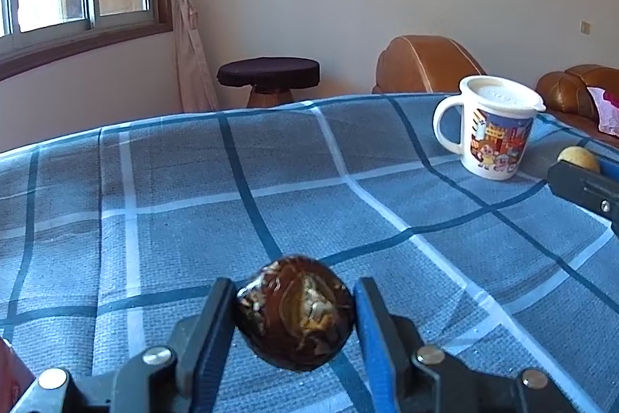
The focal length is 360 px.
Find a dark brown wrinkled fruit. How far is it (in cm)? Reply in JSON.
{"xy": [296, 315], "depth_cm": 10.4}
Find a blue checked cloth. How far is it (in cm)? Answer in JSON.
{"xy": [164, 206], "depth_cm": 30.3}
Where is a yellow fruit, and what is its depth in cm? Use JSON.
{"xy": [578, 158], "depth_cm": 13.8}
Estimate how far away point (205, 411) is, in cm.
7.2
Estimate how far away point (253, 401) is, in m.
0.156
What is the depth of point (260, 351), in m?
0.106
